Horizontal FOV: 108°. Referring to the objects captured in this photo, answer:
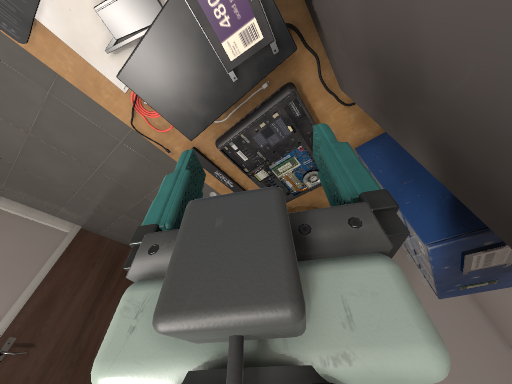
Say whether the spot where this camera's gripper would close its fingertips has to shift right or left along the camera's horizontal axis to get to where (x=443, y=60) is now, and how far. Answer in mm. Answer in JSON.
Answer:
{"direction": "right", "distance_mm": 111}

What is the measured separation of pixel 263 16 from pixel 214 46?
0.07 m

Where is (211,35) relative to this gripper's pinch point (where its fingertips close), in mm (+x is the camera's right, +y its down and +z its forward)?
(-52, -156, 70)

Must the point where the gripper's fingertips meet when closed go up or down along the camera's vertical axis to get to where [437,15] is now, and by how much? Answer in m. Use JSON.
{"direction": "up", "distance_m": 0.059}

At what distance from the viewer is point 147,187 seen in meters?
1.61

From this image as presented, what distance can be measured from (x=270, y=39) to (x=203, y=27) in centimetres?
8.1

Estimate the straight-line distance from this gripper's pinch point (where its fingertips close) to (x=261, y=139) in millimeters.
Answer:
316

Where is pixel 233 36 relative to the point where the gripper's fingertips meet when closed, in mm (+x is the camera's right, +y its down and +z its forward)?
(-26, -156, 71)

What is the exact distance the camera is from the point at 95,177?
59.58 inches

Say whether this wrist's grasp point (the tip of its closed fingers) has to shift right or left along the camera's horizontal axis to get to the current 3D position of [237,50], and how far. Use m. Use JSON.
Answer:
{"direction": "left", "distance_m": 0.022}

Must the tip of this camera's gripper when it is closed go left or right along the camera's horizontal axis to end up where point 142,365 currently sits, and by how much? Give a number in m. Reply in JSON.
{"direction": "left", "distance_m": 0.029}

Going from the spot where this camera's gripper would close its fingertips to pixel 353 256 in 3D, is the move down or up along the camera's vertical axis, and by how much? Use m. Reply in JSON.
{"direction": "down", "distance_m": 0.054}

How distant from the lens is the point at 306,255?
0.06 meters

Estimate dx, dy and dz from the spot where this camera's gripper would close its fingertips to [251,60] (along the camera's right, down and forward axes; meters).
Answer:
(-0.005, -0.143, 0.095)

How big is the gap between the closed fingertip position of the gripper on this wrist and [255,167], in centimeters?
37.2

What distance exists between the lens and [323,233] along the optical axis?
0.07m

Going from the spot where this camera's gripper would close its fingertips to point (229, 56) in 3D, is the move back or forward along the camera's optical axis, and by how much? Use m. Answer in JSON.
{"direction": "forward", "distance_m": 0.085}

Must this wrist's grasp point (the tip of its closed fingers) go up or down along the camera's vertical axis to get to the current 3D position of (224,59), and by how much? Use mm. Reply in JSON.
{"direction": "up", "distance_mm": 139}

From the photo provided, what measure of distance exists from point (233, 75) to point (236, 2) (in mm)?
71

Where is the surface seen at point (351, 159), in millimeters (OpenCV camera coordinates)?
(53, -18, 104)
